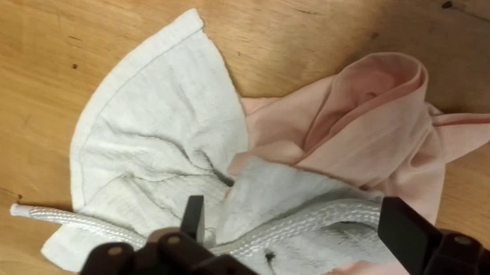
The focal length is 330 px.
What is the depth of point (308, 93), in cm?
25.7
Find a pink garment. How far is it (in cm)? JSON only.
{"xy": [356, 130], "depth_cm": 19.8}
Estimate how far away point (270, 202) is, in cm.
21.0
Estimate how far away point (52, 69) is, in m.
0.302
